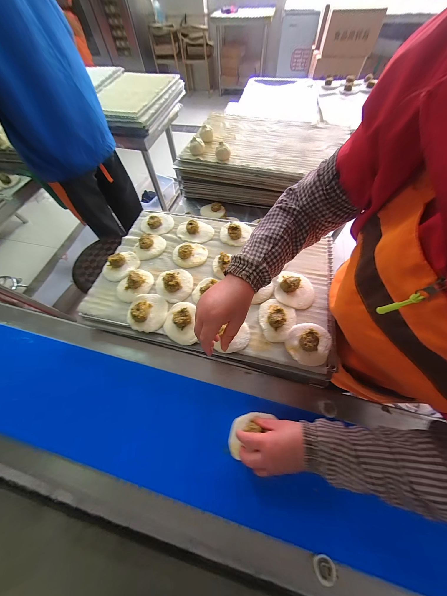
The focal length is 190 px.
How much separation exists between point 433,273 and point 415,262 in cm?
1.6

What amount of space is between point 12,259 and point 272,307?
259.2 cm

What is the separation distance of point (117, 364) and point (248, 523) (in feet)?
1.283

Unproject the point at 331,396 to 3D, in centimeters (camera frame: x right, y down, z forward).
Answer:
(23.3, 21.4, 40.9)

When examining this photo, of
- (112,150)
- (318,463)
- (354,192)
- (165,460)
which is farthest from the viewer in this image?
(112,150)

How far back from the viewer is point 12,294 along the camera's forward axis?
1014 mm

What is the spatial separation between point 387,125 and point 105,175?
3.821ft

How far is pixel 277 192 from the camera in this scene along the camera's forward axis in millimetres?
699

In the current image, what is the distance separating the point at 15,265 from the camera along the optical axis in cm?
186.8

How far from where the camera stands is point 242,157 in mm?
700

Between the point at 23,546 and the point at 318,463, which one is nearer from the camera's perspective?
the point at 318,463

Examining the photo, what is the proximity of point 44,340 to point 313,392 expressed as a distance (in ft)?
2.175

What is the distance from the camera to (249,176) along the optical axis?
0.681 meters

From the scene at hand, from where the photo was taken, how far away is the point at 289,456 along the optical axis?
0.301m

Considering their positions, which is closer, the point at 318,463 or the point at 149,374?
the point at 318,463

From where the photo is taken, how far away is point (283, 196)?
34.2 centimetres

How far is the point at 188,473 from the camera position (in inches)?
14.06

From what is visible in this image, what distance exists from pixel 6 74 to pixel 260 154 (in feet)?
2.594

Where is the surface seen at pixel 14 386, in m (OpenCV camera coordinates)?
(-0.469, 0.199, 0.424)

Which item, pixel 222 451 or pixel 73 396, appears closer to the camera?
pixel 222 451

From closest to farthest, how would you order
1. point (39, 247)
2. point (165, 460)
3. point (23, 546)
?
point (165, 460)
point (23, 546)
point (39, 247)

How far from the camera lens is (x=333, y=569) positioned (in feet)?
0.972

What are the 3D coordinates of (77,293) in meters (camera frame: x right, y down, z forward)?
(-1.094, -0.036, 1.417)
